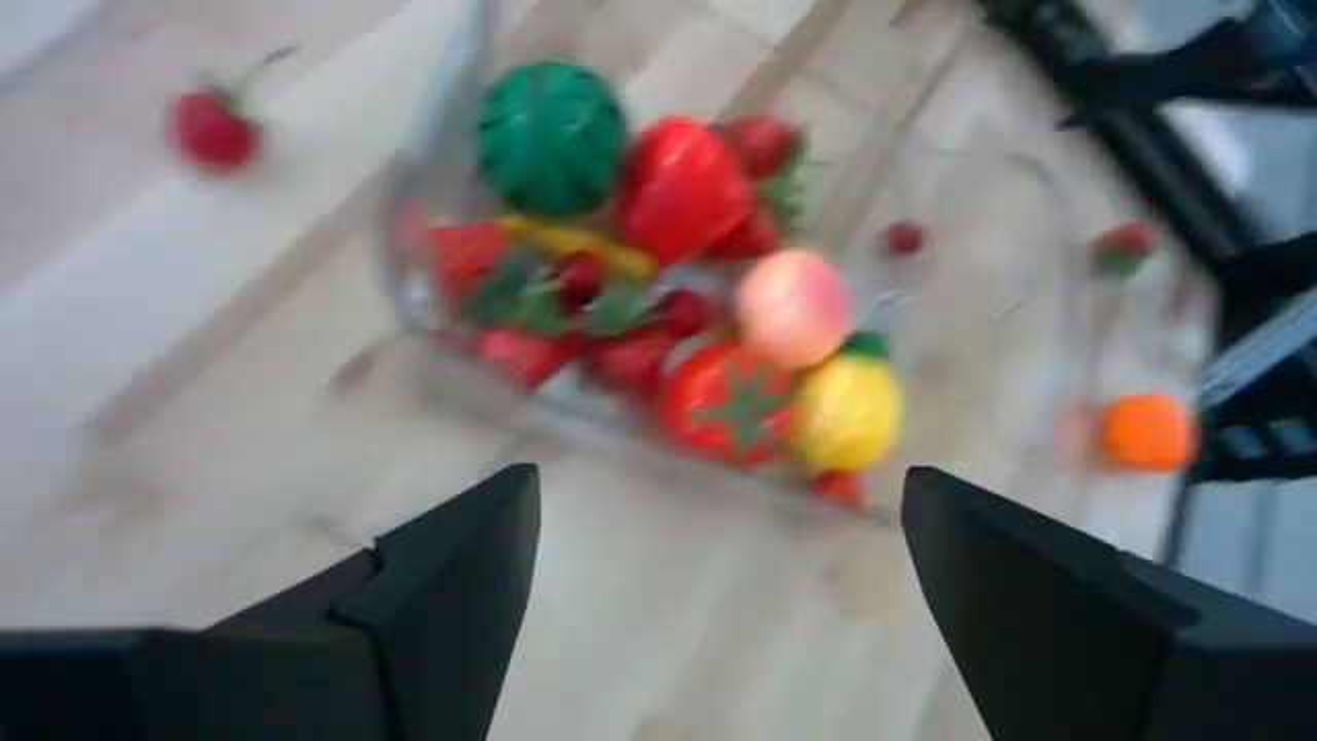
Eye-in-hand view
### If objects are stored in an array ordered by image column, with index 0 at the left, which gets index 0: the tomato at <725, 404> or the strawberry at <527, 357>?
the strawberry

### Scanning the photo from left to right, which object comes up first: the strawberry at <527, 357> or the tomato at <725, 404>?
the strawberry

